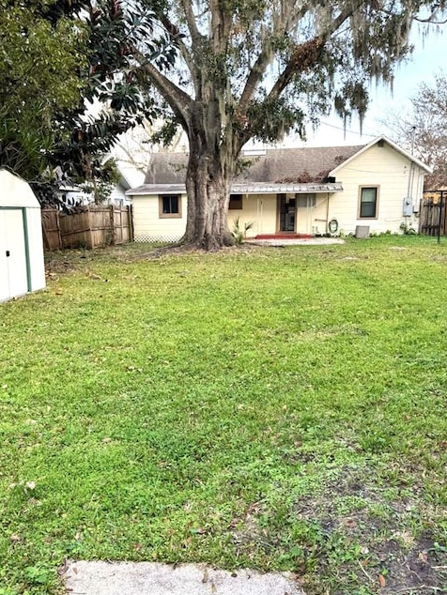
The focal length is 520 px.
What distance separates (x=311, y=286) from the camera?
350 inches

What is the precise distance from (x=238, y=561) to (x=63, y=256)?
44.8ft

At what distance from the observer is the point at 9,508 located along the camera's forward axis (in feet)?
8.27

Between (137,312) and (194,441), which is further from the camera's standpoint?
(137,312)

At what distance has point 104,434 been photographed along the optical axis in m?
3.35

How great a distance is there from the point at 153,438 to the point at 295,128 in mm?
12901

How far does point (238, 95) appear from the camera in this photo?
1448 centimetres

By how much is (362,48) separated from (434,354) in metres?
11.2

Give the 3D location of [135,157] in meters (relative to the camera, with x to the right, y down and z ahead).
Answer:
(-5.64, -8.95, 33.70)

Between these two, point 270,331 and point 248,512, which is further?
point 270,331

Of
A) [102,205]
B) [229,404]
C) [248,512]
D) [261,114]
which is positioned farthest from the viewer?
[102,205]

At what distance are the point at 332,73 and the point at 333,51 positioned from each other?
532 mm

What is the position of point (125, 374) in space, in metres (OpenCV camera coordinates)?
(-0.86, 0.68, 4.54)

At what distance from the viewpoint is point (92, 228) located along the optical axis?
18012 mm

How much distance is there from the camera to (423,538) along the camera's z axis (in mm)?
2376

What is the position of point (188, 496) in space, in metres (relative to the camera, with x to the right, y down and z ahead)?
(-0.18, 1.03, 2.66)

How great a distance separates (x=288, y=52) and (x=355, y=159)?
8.68m

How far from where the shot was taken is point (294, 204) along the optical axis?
2193cm

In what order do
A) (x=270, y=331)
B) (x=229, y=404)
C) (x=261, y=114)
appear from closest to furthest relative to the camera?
(x=229, y=404) < (x=270, y=331) < (x=261, y=114)

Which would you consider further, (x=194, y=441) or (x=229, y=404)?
(x=229, y=404)

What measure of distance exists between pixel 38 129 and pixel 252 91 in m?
7.41

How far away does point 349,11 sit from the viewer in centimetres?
1326

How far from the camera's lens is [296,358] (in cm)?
499
